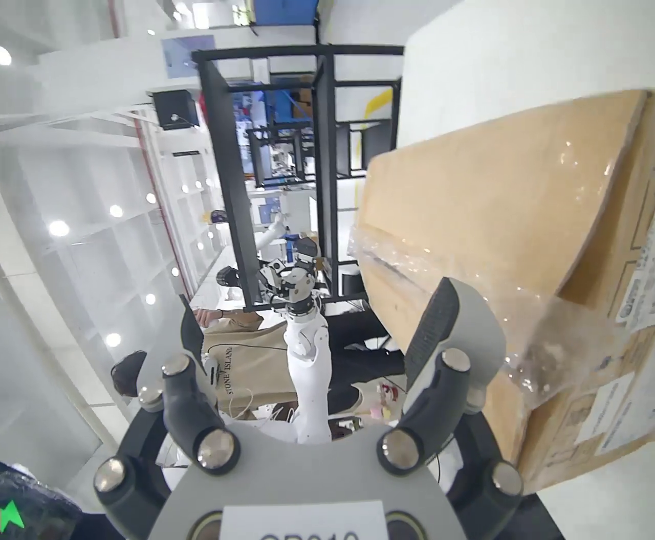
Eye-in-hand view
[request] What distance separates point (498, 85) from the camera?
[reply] 29.9 centimetres
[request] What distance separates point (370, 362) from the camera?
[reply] 116.2 centimetres
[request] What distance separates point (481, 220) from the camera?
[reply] 15.6 centimetres
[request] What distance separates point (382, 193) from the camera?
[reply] 31.4 centimetres
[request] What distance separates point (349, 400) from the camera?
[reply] 131.2 centimetres
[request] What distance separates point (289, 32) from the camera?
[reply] 296.1 centimetres
